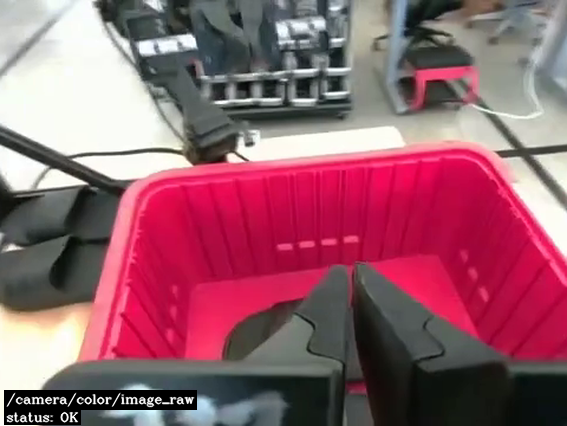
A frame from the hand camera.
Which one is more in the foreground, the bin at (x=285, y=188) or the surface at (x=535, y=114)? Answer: the bin at (x=285, y=188)
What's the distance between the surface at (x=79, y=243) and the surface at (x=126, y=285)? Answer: 299 mm
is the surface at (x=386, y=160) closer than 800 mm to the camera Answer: yep
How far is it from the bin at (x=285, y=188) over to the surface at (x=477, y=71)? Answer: 2914 mm
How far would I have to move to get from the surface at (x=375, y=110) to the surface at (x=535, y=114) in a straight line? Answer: 1037 mm
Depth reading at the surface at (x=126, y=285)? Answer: 361 mm
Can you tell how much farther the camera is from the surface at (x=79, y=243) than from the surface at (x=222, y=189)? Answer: 148 mm
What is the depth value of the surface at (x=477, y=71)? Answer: 2763 mm
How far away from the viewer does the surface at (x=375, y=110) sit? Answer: 2465 mm
